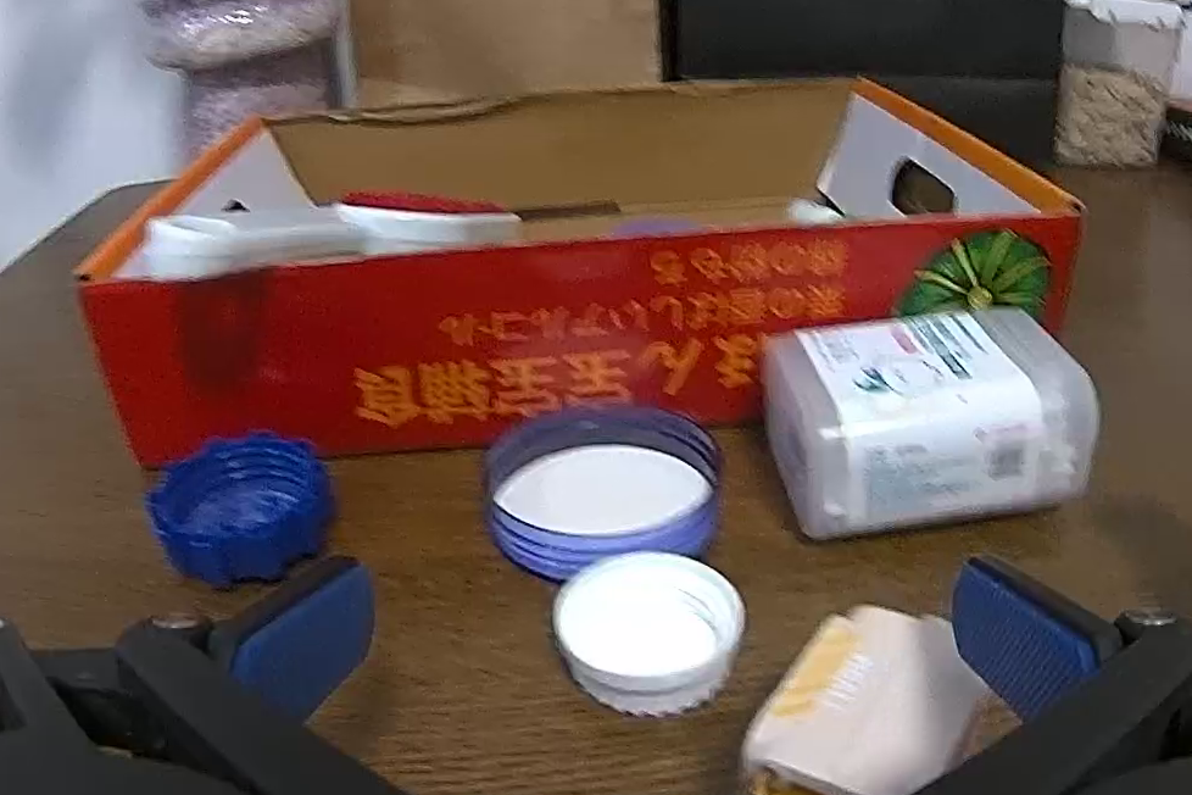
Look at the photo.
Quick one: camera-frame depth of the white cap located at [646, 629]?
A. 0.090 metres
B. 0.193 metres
B.
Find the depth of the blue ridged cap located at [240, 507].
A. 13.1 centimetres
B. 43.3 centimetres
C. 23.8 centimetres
C.
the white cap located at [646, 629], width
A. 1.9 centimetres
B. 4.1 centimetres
B.
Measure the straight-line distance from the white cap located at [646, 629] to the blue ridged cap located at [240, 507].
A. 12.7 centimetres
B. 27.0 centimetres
A.
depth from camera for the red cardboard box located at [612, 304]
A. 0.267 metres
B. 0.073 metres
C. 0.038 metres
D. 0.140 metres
A.
